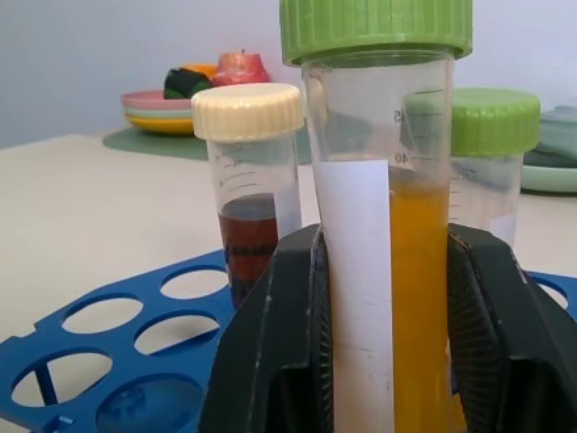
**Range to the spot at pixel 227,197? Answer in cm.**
Estimated at 16.2 cm.

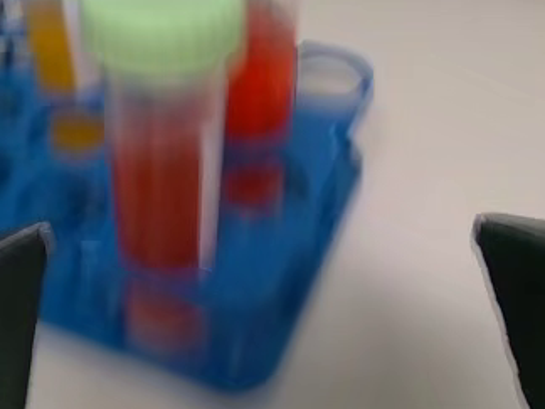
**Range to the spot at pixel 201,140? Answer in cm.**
Estimated at 14.7 cm.

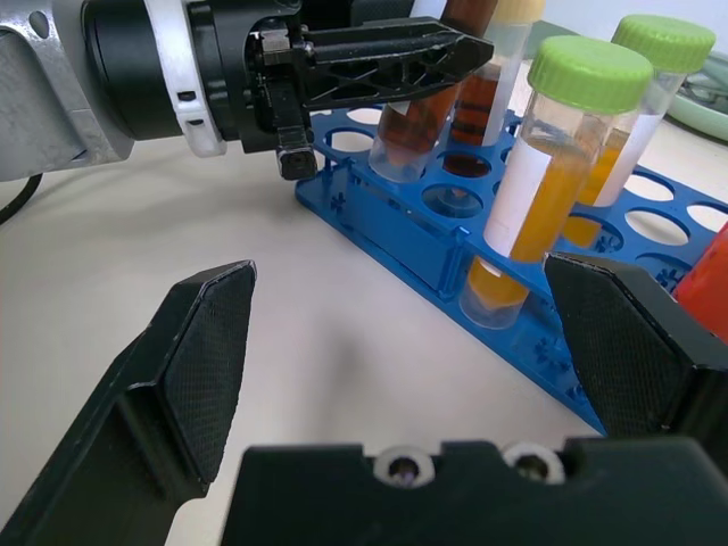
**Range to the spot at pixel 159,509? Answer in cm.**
Estimated at 6.7 cm.

